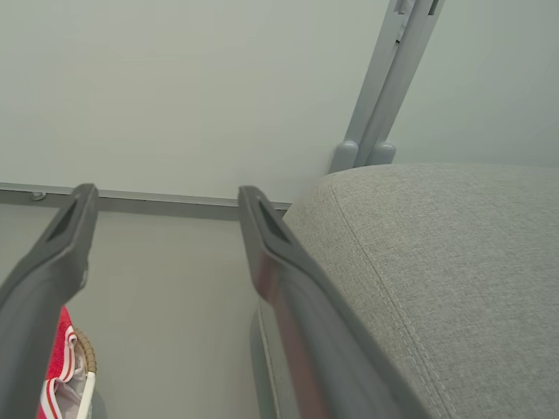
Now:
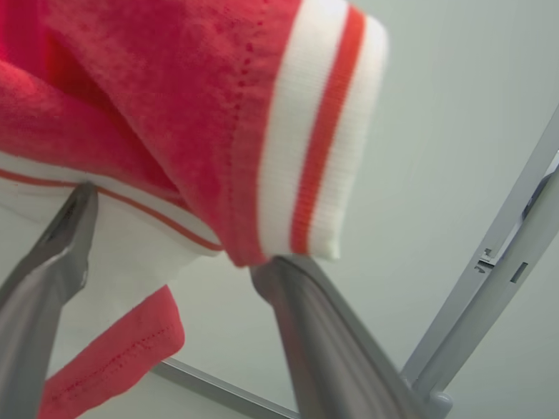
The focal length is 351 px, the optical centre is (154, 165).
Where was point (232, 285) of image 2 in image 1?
[181, 106]
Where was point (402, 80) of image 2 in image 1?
out of view
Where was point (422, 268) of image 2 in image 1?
[347, 29]
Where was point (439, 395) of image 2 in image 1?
[383, 144]
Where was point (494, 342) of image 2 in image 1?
[422, 81]
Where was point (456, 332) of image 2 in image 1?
[387, 82]
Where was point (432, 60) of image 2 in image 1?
out of view
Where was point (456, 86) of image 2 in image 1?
out of view
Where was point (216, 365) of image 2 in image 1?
[190, 185]
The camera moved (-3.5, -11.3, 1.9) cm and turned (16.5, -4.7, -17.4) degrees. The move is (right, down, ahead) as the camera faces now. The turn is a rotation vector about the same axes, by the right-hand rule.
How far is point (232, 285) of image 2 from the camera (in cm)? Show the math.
In image 1: (181, 106)
Lens distortion: small
With the camera's turn undone = (181, 106) rotated by (-16.5, 4.7, 17.4) degrees = (211, 222)
Shift in y = 222 - 285 = -63 px
Pixels from centre = 222 - 165 = 57 px
Depth = (focal length * move down - pixels from centre * move ahead) / shift = (351 * (-11.3) - 57 * 1.9) / (-63) = (-3966.3 - 108.3) / (-63) = -4074.6 / (-63) = 64.7 cm
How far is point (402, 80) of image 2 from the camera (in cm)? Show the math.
In image 1: out of view, so can't triangulate
Estimated depth ~ 49.3 cm
